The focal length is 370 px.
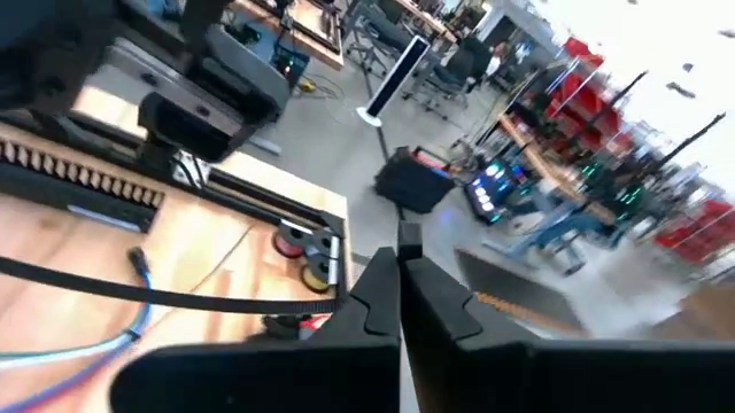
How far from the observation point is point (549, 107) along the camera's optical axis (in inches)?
176.86

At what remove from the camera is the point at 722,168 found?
3.754 metres

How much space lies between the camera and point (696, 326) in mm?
4146

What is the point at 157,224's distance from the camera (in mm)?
589

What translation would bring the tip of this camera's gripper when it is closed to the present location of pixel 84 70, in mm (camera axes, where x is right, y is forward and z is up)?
(-114, 26, 68)

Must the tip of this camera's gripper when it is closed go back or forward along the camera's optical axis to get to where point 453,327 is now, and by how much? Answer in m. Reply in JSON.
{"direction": "back", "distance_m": 0.047}

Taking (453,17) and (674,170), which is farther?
(453,17)

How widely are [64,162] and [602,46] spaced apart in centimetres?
536.8

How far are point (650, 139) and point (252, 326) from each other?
15.480 ft

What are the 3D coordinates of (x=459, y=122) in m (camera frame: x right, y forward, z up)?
(1.529, 5.930, 1.345)

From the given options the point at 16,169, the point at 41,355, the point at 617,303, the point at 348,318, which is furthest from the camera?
the point at 617,303

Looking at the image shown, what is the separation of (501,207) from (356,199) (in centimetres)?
205.8

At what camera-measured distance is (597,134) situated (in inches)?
165.51

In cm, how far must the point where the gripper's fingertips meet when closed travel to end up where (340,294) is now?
58.6

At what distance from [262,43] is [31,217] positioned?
6.293 ft

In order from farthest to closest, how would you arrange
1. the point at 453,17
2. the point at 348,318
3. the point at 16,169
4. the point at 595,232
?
1. the point at 453,17
2. the point at 595,232
3. the point at 16,169
4. the point at 348,318

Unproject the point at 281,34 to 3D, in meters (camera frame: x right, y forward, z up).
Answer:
(-0.478, 2.111, 0.983)

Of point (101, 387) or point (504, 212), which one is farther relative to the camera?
point (504, 212)

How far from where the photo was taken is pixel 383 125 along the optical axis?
4.585 metres

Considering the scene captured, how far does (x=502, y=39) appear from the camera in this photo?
5393 mm

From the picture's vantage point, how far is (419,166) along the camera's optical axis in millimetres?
3176

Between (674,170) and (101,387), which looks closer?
(101,387)

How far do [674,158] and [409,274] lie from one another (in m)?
4.968

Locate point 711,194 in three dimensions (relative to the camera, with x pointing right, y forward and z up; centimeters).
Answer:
(368.1, 387.0, 11.7)

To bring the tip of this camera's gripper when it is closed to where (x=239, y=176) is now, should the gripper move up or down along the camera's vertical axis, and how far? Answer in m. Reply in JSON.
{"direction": "up", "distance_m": 0.081}

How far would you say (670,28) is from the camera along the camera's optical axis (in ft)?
12.968

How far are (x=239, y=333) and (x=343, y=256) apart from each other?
26.9 centimetres
